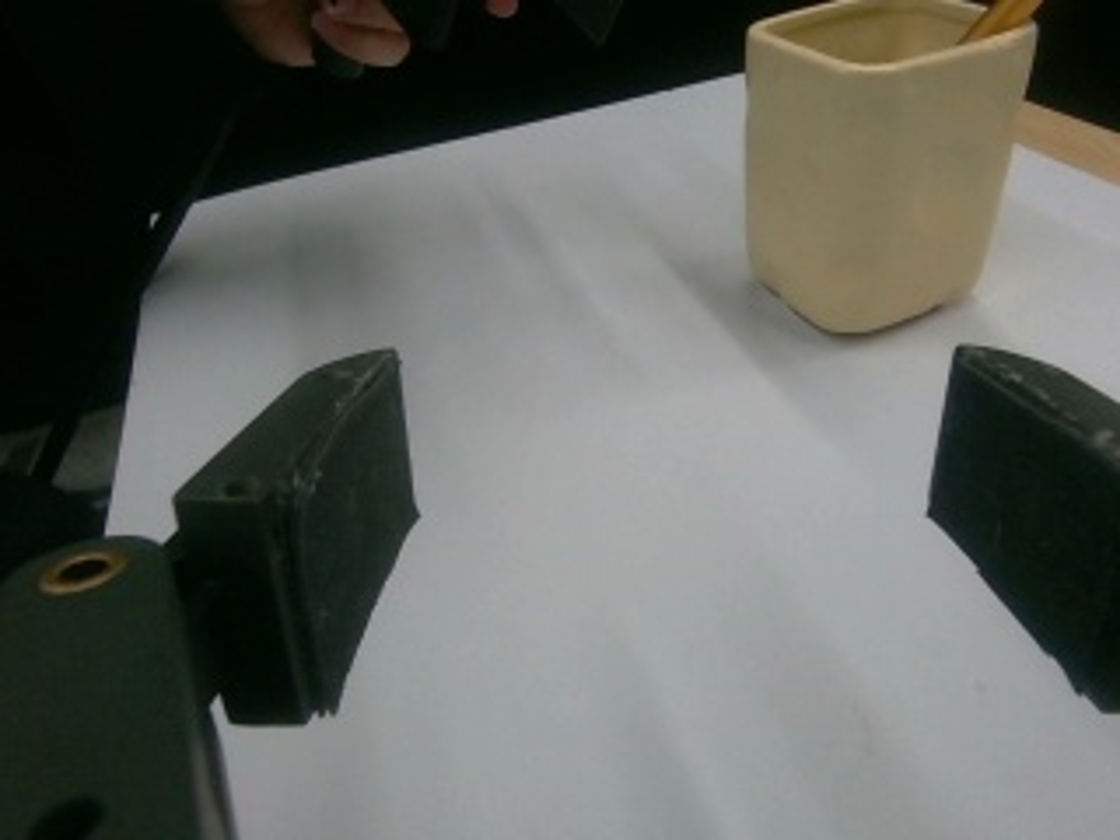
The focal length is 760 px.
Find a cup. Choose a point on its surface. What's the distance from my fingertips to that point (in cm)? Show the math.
Where the fingertips would meet: at (678, 464), depth ≈ 11.2 cm
Cup: at (883, 103), depth ≈ 25.0 cm
Ahead = object depth - fingertip depth = 25.0 - 11.2 = 13.8 cm
Right of the fingertips ≈ 7.9 cm
Down from the fingertips ≈ -11.1 cm
Straight-line distance = √(ahead² + right² + down²) = √(13.8² + 7.9² + (-11.1)²) = 19.4 cm
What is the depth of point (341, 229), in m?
0.453
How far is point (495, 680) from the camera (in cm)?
21.6
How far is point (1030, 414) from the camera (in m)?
0.084
